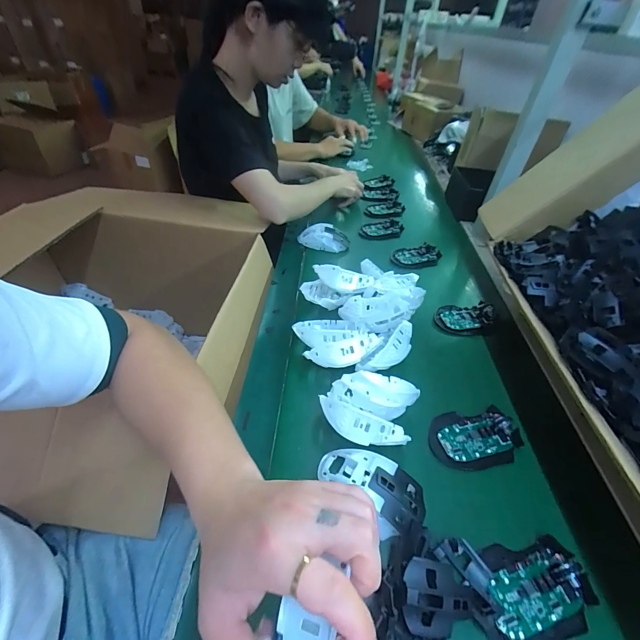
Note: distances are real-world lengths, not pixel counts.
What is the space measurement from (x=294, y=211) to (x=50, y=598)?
62.4cm

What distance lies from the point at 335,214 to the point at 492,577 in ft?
2.617

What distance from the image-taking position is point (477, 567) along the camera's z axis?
31.0 cm

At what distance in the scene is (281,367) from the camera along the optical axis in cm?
51.2

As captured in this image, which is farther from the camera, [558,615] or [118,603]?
[118,603]

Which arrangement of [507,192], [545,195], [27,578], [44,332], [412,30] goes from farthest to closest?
[412,30]
[507,192]
[545,195]
[27,578]
[44,332]

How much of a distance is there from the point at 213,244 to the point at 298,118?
104.7 centimetres

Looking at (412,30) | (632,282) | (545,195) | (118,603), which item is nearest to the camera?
(118,603)

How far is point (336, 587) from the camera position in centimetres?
17.7

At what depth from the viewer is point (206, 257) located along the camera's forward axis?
69.7 centimetres

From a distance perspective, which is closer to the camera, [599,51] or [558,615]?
[558,615]

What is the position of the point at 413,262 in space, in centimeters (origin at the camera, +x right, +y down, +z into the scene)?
(20.4, -12.5, 70.9)

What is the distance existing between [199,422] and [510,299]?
1.987 ft

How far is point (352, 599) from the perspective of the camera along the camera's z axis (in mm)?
178

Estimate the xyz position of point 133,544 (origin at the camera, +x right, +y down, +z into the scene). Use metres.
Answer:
(-0.212, 0.256, 0.372)

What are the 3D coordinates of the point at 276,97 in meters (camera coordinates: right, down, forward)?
(-0.153, -0.782, 1.147)

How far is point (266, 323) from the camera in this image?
21.53 inches

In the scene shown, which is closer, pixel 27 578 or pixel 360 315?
pixel 27 578

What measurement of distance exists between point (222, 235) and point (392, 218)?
43.6cm

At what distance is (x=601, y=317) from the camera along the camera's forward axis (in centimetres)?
39.7

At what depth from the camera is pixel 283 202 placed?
2.148ft

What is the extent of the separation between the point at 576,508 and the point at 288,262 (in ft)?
2.064

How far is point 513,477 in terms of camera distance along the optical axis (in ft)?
1.267
